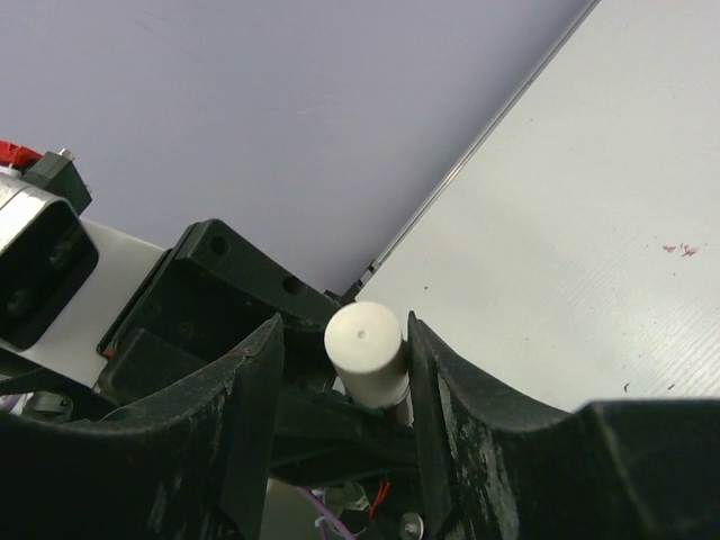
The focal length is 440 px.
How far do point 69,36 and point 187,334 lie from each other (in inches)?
17.33

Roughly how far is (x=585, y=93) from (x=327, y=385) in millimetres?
504

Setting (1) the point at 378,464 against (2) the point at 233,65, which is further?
(2) the point at 233,65

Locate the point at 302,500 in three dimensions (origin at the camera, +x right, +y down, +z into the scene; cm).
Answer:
(-7.9, 29.5, 56.9)

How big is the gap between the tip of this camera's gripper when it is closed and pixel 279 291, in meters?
0.038

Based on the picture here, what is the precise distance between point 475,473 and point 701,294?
0.391 meters

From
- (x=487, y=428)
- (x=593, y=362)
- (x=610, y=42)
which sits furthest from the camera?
(x=610, y=42)

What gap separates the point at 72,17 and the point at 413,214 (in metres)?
0.492

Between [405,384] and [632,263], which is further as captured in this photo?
[632,263]

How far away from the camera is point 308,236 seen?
668 millimetres

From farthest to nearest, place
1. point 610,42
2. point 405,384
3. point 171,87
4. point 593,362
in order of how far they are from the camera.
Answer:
1. point 610,42
2. point 171,87
3. point 593,362
4. point 405,384

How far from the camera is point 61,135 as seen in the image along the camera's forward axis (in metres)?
0.478

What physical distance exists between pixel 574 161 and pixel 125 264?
0.483m

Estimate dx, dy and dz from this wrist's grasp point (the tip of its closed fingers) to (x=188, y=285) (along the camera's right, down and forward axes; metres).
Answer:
(-0.061, -0.015, 0.020)

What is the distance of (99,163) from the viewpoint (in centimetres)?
50.8

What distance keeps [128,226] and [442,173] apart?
458 millimetres

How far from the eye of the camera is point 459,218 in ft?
1.943

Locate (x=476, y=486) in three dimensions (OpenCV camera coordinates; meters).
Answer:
(0.016, 0.031, 0.063)

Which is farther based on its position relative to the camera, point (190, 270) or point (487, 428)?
point (190, 270)

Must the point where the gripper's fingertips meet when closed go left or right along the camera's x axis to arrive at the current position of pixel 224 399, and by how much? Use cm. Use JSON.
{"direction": "left", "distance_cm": 2.1}

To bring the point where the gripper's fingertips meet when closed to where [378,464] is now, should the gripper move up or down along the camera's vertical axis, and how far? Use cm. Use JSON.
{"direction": "down", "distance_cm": 5.5}

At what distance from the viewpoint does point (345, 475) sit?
0.579 ft

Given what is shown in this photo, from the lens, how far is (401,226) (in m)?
0.723

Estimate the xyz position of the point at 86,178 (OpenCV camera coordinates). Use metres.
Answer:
(-0.323, -0.110, 0.509)

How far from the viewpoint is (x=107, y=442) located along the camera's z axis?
0.045 m

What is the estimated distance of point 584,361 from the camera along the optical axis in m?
0.399

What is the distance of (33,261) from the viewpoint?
131 millimetres
